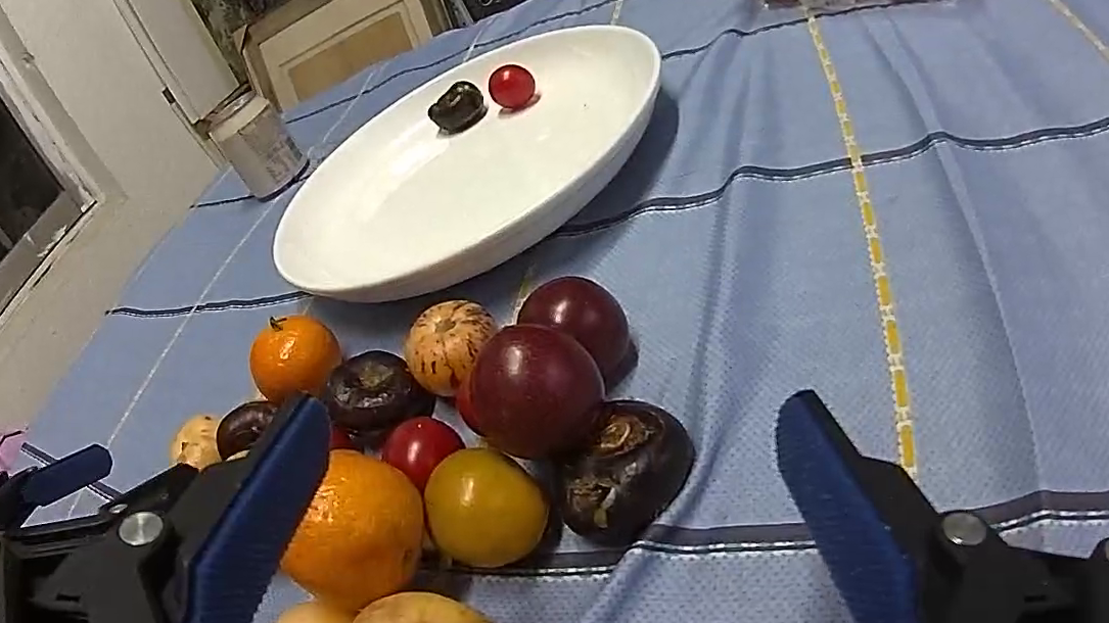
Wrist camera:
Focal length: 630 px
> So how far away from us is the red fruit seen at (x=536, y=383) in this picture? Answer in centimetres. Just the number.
17.6
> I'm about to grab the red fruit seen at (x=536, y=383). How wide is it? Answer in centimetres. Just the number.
3.9
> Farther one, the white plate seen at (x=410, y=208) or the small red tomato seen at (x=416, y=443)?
white plate
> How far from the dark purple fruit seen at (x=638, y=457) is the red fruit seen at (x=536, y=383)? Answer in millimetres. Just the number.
37
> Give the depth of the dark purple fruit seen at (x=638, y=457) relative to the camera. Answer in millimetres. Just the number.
171
